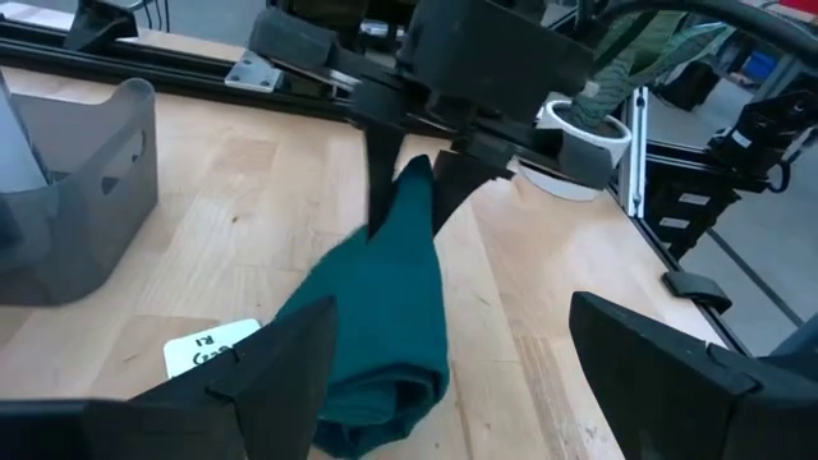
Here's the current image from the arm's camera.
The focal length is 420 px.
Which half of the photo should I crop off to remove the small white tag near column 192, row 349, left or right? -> left
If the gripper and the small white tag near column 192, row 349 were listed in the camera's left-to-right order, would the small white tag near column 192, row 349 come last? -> no
